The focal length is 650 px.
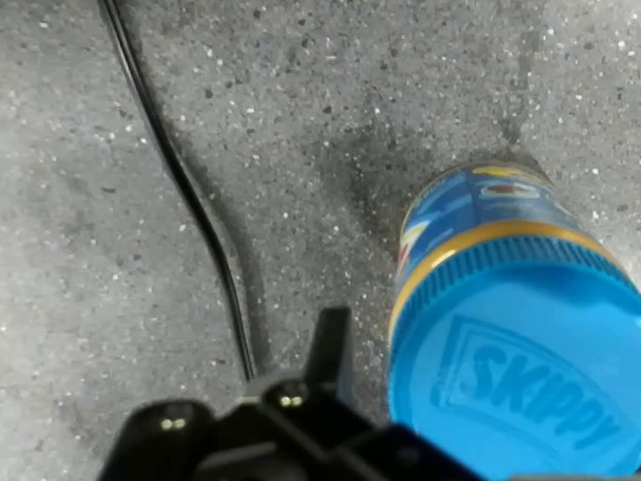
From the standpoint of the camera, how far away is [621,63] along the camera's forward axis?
0.25 metres

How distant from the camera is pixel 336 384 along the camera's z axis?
127 mm

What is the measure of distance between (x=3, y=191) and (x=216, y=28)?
0.12 m

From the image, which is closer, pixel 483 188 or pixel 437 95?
pixel 483 188

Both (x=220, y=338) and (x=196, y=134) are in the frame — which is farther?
(x=220, y=338)

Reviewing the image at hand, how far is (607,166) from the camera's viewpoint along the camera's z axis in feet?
0.85

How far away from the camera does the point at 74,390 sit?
33.1cm

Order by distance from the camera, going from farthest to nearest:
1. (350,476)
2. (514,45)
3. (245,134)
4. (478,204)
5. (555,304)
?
1. (245,134)
2. (514,45)
3. (478,204)
4. (555,304)
5. (350,476)

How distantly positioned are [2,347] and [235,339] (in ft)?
0.37

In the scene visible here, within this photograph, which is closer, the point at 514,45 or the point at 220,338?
the point at 514,45

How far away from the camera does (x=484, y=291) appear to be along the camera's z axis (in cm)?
15.7

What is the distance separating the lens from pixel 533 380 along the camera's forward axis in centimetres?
15.9

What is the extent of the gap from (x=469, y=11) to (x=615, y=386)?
0.16 metres

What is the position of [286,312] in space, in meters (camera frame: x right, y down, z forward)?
(-0.015, 0.033, 0.302)

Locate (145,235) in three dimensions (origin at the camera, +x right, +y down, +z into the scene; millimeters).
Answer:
(-76, -2, 301)

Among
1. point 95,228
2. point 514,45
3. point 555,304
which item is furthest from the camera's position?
point 95,228

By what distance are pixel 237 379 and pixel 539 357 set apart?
0.613 feet

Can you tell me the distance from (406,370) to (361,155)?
0.13 m

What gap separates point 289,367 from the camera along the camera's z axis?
12.17 inches

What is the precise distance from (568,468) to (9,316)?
263 millimetres

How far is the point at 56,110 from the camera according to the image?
29.1 centimetres

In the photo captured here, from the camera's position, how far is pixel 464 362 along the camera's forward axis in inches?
6.38

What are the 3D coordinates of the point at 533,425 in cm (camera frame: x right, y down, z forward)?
(5.5, 4.8, 16.2)
